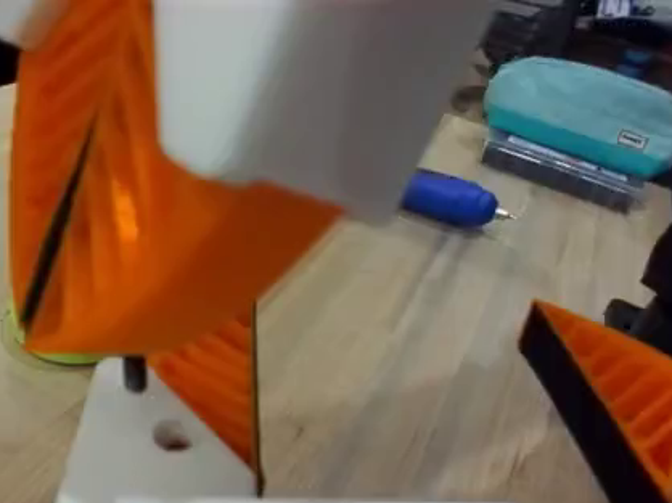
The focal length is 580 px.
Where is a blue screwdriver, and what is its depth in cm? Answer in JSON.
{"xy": [447, 196], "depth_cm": 59.6}
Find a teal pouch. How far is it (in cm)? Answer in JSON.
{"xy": [587, 105], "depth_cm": 72.9}
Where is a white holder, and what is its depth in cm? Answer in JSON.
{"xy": [159, 473], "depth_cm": 11.0}
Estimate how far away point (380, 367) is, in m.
0.424
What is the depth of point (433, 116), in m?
0.091
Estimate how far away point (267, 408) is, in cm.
37.4
